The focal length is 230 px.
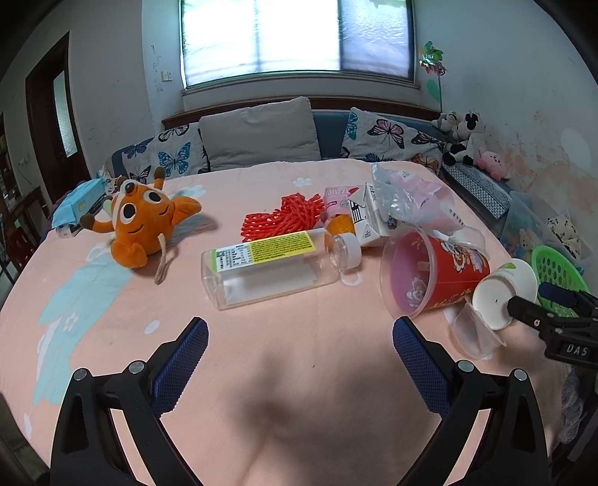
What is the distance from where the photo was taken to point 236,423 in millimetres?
142

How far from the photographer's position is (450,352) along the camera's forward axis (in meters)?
0.176

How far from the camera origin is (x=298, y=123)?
3.317ft

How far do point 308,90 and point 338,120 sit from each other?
2.513ft

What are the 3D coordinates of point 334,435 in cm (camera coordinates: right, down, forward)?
(2.8, 13.8, 13.4)

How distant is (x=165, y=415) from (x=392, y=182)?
314mm

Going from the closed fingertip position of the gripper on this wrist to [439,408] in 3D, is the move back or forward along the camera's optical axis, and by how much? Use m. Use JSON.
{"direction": "back", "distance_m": 0.075}

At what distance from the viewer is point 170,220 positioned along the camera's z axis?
30.5cm

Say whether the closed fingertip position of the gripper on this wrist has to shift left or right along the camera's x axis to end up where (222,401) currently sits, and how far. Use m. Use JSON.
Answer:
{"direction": "left", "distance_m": 0.063}

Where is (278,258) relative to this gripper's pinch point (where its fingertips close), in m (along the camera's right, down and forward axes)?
(-0.018, -0.031, 0.080)

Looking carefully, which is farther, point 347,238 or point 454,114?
point 454,114

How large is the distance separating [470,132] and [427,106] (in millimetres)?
745

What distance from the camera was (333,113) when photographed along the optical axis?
107.3 centimetres

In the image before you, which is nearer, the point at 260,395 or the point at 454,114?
the point at 260,395

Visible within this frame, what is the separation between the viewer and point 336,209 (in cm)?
31.4

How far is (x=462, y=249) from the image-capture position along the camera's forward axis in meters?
0.188

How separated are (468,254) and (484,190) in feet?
3.418

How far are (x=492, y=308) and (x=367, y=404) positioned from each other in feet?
0.458

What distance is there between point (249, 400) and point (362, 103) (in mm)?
1650

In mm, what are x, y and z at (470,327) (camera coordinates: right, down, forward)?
(166, 70, 168)

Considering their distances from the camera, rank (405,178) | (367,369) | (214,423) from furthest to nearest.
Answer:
(405,178), (367,369), (214,423)

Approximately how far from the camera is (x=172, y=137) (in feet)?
3.304

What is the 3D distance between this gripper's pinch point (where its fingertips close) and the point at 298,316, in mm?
96

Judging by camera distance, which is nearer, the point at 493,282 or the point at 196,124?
the point at 493,282

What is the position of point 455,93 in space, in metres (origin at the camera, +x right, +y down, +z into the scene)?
(1.065, -1.086, 0.985)

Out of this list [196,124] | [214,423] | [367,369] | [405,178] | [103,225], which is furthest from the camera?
[196,124]

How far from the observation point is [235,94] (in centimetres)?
150.7
